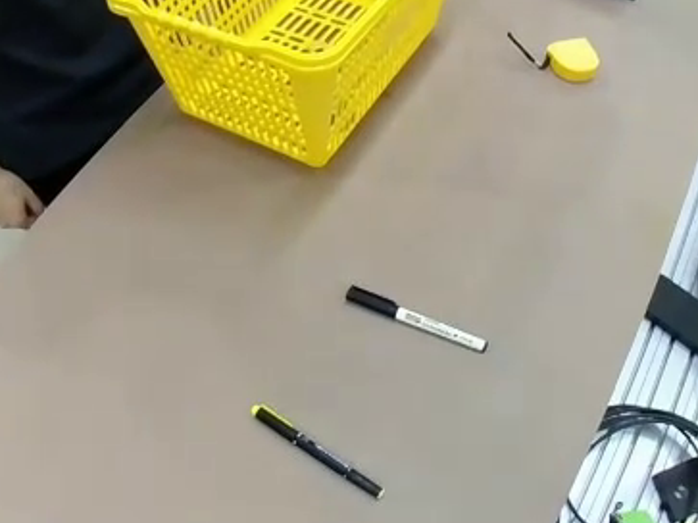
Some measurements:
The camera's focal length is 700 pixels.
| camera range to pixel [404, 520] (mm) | 543 |
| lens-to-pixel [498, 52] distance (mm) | 825 |
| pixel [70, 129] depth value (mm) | 897 |
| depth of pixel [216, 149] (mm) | 747 |
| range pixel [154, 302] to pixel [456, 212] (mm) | 312 |
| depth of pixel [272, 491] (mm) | 557 |
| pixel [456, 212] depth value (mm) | 700 |
